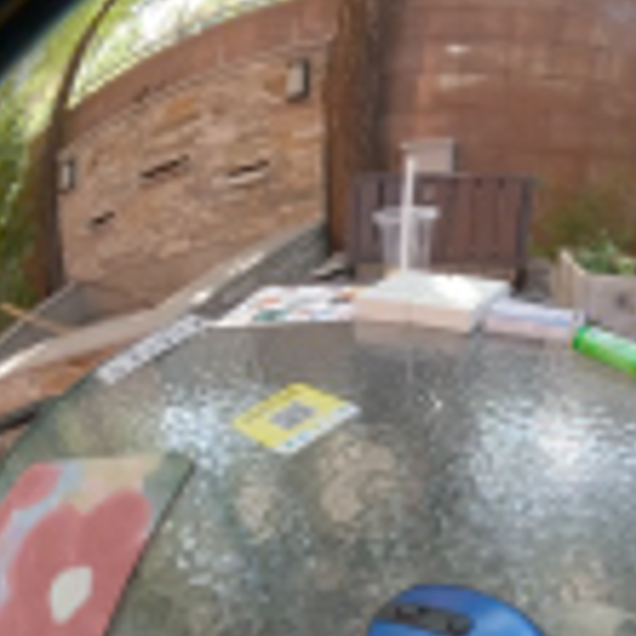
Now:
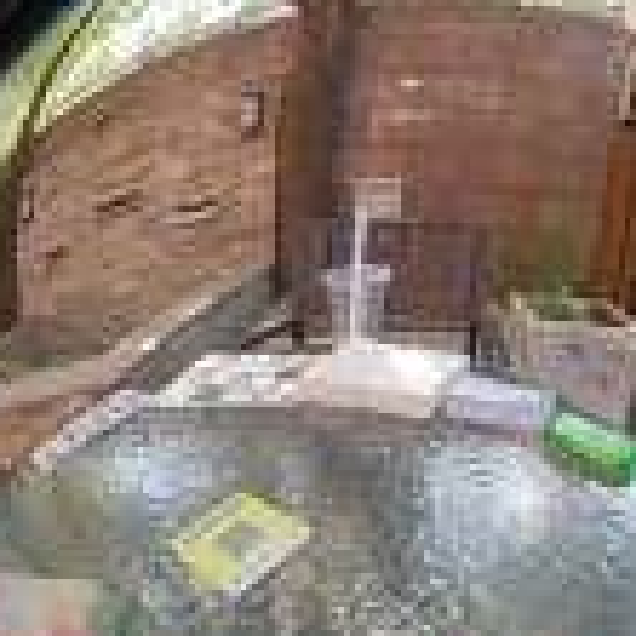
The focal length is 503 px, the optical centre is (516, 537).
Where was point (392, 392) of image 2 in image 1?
[437, 308]
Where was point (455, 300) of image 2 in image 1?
[504, 249]
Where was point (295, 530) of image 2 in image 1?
[344, 407]
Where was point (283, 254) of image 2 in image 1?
[334, 213]
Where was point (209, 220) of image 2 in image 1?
[259, 181]
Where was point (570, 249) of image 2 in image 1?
[620, 210]
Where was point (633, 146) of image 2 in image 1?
out of view
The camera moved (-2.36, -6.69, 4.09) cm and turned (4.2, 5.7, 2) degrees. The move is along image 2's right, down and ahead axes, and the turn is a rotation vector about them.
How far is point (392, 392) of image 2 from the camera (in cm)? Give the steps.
Match in image 1: (437, 308)
Lens distortion: too large to triangulate
Estimated depth: about 47.1 cm
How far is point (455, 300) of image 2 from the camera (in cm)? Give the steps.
Match in image 1: (504, 249)
Lens distortion: too large to triangulate
Estimated depth: about 115.1 cm
